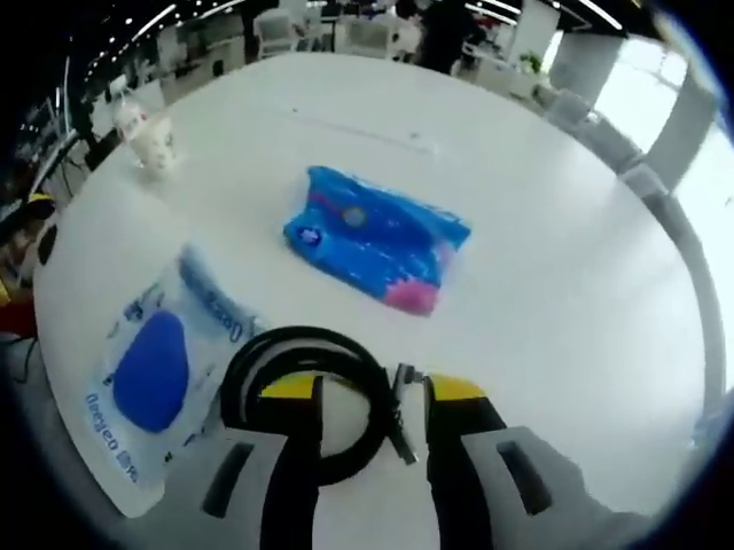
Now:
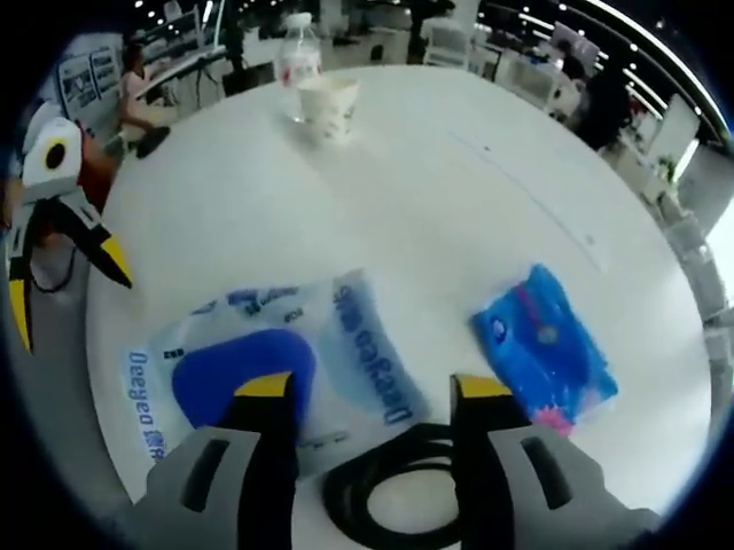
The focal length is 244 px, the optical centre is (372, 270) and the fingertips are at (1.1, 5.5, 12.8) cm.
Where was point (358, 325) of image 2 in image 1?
[194, 281]
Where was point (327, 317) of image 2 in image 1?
[179, 288]
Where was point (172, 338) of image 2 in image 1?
[104, 368]
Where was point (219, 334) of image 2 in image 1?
[127, 343]
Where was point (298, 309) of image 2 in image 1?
[161, 294]
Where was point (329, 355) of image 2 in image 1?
[188, 314]
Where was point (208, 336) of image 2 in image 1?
[121, 350]
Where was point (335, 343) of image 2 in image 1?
[188, 303]
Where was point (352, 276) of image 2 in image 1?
[184, 249]
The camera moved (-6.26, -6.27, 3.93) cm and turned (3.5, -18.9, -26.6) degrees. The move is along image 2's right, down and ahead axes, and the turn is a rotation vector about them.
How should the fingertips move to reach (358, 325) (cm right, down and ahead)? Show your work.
Same point in image 1: (194, 281)
Lens distortion: too large to triangulate
Depth by eye: about 14.1 cm
Right of the camera = (x - centre x) * depth / focal length = (358 - 372) * 14.1 / 244 = -0.8 cm
Down from the camera = (y - centre y) * depth / focal length = (325 - 270) * 14.1 / 244 = 3.2 cm
From the fingertips = (right, down, depth) - fingertips = (-0.8, 3.2, 14.1) - (1.1, 5.5, 12.8) = (-1.9, -2.3, 1.3) cm
Would closing now pinch that exact spot? no
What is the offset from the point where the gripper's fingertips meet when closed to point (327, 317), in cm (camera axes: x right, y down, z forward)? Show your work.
Same point in image 1: (179, 288)
Lens distortion: too large to triangulate
Depth by eye: about 15.0 cm
Right of the camera = (x - centre x) * depth / focal length = (327 - 372) * 15.0 / 244 = -2.8 cm
Down from the camera = (y - centre y) * depth / focal length = (317 - 270) * 15.0 / 244 = 2.9 cm
From the fingertips = (right, down, depth) - fingertips = (-2.8, 2.9, 15.0) - (1.1, 5.5, 12.8) = (-3.9, -2.6, 2.2) cm
Would closing now pinch that exact spot? no
